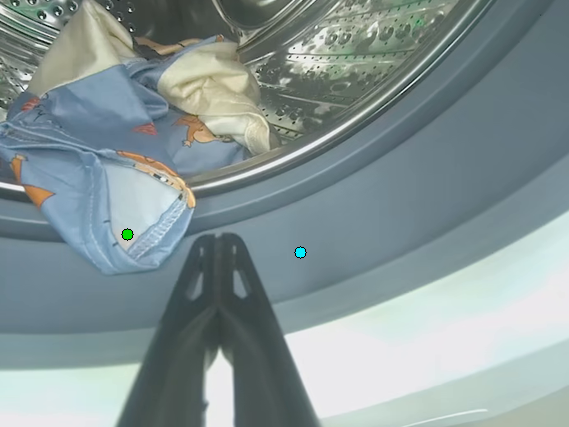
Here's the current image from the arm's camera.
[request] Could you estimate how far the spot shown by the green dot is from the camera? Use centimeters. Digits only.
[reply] 18.0
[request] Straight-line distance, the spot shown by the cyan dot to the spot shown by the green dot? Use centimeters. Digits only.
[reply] 8.0
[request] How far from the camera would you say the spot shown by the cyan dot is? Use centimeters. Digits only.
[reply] 16.8
